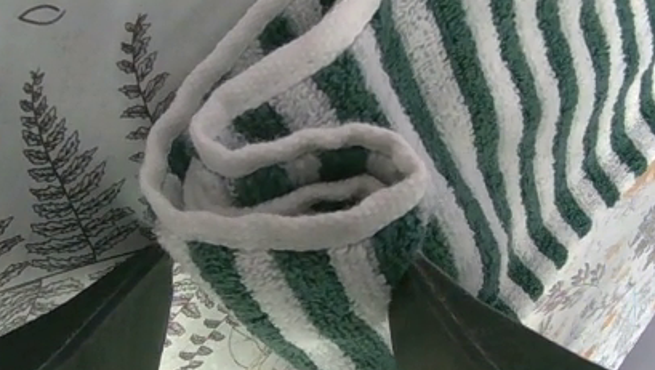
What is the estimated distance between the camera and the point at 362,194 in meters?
0.136

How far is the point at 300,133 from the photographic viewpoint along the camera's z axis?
0.128 meters

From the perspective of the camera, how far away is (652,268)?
58.7cm

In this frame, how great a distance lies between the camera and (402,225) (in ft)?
0.450

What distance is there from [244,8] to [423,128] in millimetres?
53

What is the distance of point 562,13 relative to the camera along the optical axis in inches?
7.20

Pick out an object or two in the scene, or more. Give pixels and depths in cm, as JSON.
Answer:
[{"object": "small loose roll", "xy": [293, 196], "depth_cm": 13.0}]

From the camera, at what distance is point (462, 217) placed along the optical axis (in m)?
0.190

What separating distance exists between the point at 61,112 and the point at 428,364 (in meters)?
0.073

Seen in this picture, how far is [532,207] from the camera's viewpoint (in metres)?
0.231

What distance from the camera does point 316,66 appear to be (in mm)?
129

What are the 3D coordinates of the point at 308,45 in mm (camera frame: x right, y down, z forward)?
(-4, -26, 126)

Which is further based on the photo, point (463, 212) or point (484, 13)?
point (463, 212)

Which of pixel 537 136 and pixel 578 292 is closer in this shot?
pixel 537 136

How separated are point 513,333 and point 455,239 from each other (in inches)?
3.68

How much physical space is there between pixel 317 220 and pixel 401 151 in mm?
23

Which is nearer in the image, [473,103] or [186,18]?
[186,18]

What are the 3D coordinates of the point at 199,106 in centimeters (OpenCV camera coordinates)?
(-2.5, -1.5, 13.1)
